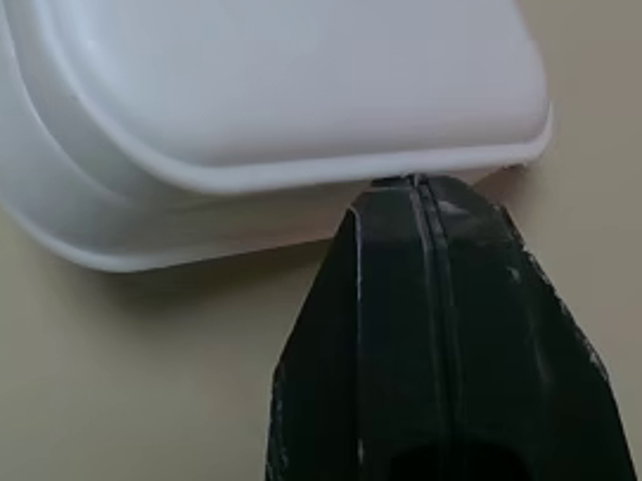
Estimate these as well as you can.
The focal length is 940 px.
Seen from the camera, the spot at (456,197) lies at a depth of 10.8 cm.
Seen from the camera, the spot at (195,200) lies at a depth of 10.5 cm.
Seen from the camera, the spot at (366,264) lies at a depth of 9.8 cm.
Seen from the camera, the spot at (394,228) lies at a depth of 10.3 cm.
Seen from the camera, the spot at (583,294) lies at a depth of 15.5 cm.
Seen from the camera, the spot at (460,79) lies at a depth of 12.7 cm.
